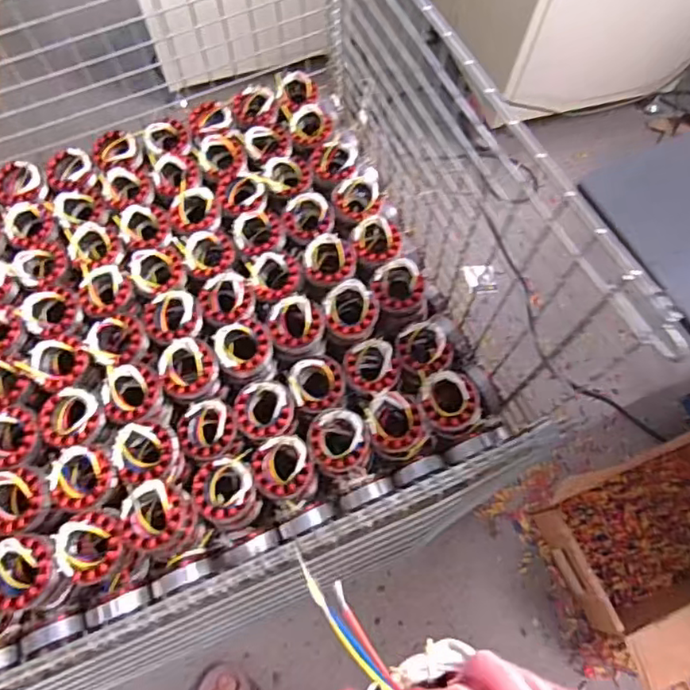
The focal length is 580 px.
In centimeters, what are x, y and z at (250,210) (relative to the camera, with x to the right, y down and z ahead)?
(-16.3, -23.3, 96.9)

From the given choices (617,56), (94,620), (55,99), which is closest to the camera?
(94,620)

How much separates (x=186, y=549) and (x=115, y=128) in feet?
2.388

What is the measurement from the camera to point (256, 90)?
1044 millimetres

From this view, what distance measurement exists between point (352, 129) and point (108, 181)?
0.467 metres

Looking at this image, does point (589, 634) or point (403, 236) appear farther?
point (589, 634)

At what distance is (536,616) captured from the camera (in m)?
1.188

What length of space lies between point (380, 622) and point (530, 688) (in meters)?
0.944

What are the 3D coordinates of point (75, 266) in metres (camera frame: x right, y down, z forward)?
(-0.447, -0.133, 0.938)

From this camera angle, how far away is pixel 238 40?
94.8 cm

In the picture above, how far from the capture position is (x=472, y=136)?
0.679 metres

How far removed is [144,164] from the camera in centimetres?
99.5

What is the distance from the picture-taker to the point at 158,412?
2.878 ft

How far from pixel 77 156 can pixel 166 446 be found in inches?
21.51

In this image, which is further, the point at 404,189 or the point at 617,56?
the point at 617,56

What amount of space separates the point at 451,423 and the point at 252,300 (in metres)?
0.355

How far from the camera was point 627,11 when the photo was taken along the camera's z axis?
1.206m

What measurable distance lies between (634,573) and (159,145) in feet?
3.896

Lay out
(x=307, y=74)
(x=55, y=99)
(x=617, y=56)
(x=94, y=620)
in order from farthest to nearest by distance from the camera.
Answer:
(x=617, y=56), (x=307, y=74), (x=55, y=99), (x=94, y=620)

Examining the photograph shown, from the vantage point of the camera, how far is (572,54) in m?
1.259

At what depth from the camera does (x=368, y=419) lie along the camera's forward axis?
0.891m

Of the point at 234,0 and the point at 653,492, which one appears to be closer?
the point at 234,0

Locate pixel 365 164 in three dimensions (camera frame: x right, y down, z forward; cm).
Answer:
(3.8, -35.0, 108.6)
